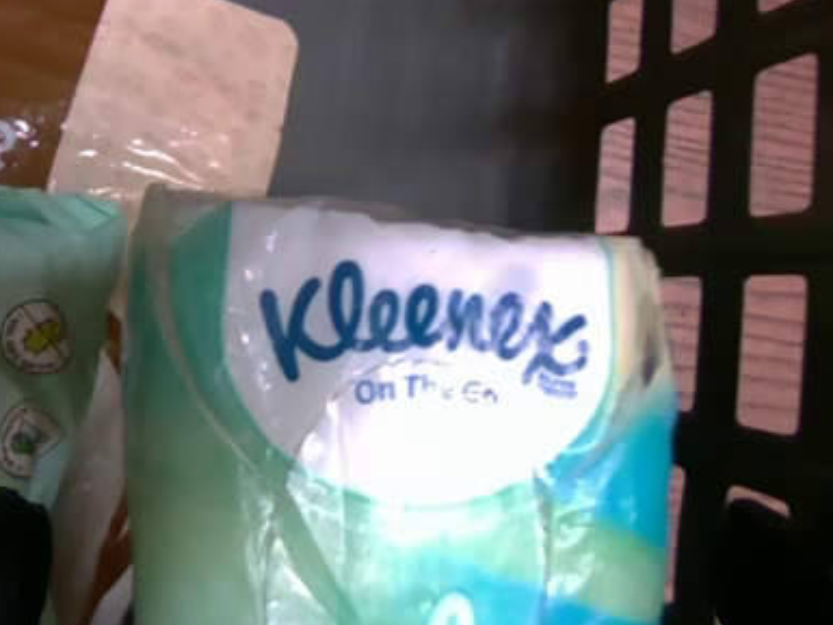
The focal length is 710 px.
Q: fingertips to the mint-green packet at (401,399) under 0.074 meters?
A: Yes.
